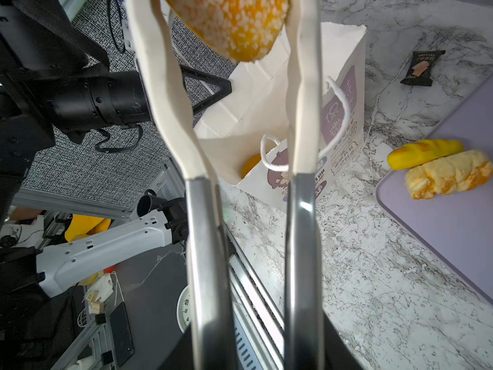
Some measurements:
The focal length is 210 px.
### Taking x to grow rightward, would the offset dx = x_object - x_centre for the ridged pastry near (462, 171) be positive or negative?
Positive.

### If you had to point to where the ridged pastry isn't, would you point left or right of centre?
Left.

